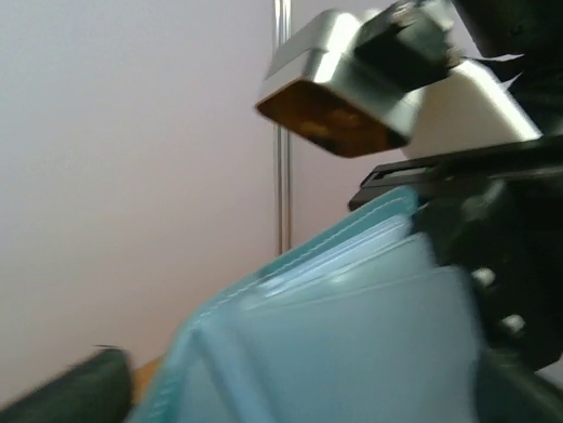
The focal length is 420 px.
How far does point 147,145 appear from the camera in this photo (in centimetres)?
67.3

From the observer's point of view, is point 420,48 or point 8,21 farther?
point 8,21

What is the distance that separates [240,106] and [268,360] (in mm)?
755

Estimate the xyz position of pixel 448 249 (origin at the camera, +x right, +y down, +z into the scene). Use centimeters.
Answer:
(4.6, 1.0, 11.3)

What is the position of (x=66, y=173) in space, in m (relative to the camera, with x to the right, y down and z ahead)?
(-0.288, -0.051, 0.580)

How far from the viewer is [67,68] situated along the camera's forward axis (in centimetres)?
56.2

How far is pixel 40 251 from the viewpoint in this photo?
0.568 metres

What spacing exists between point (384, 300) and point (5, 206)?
549 millimetres

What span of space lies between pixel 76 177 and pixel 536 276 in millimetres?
593

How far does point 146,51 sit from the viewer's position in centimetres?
64.6

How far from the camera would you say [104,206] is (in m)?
0.631

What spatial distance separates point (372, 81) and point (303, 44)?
0.075 ft

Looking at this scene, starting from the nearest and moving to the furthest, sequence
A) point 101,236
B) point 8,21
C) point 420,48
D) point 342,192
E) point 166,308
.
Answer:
point 420,48 < point 8,21 < point 101,236 < point 166,308 < point 342,192

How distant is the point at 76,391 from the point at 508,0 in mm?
179

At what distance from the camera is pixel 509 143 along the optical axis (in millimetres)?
127

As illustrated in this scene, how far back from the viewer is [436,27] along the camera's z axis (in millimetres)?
104

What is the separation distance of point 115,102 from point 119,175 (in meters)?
0.106

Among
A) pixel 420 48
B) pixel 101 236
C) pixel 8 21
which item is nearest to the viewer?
pixel 420 48

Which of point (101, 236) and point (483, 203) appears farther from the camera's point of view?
point (101, 236)

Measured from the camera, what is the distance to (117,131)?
62.9cm

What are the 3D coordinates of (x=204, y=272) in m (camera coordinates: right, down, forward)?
(-0.146, 0.116, 0.812)

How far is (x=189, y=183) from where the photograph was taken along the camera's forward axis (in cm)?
75.1
